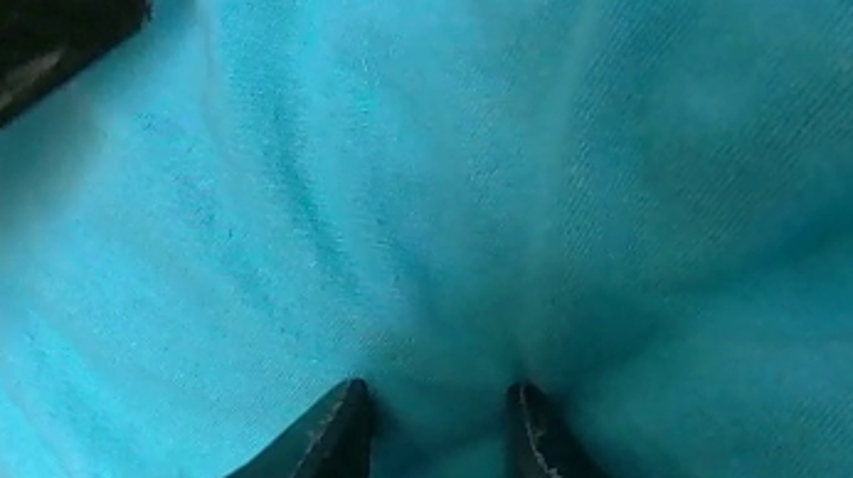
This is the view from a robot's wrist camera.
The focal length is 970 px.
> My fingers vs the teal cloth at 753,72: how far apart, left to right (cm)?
About 3.5 cm right, I think.
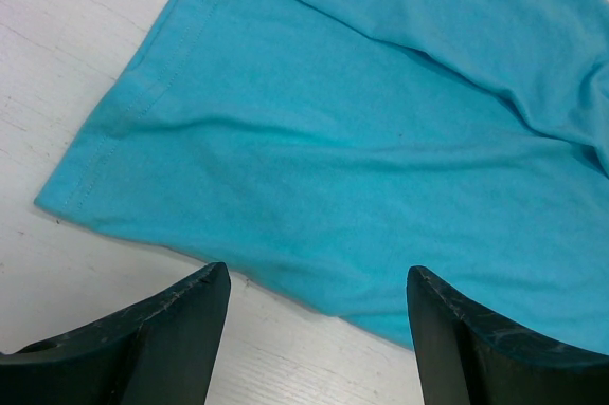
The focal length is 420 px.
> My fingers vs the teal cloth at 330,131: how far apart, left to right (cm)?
About 0.4 cm right, I think.
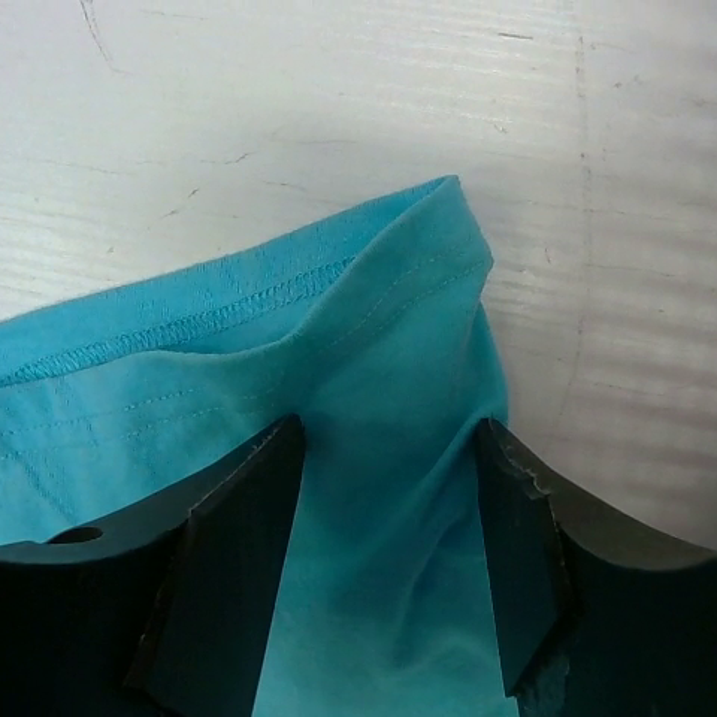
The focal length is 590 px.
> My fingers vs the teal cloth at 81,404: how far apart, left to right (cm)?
About 7.8 cm left, I think.
